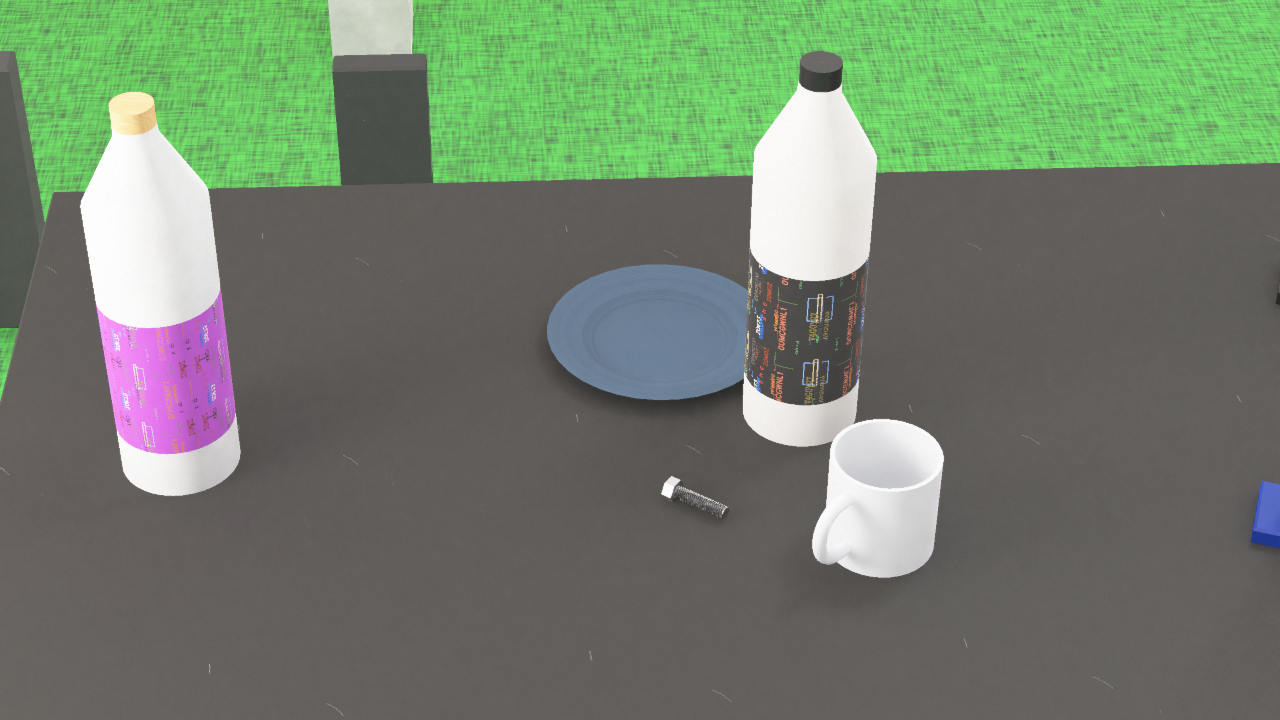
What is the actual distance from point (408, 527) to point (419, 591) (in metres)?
0.069

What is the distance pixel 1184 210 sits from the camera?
2064mm

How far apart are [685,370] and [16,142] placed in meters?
1.494

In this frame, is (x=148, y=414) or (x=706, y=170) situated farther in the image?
(x=706, y=170)

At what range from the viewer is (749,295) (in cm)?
176.2

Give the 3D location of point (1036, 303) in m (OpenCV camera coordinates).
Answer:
(0.327, -0.047, 1.953)

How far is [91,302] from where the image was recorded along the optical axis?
76.48 inches

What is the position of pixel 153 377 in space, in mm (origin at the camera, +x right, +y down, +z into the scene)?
(-346, 12, 1684)

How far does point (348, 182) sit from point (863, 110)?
90.7 centimetres

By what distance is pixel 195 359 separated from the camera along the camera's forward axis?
66.43 inches

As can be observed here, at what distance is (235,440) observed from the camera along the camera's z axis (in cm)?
176.9

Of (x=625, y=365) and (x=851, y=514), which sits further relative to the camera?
(x=625, y=365)

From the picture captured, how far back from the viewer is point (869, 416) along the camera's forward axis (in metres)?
1.833

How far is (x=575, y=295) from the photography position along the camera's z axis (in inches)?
76.12

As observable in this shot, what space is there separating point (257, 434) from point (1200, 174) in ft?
2.871

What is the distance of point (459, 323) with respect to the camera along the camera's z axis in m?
1.924

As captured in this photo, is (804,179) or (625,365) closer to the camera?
(804,179)
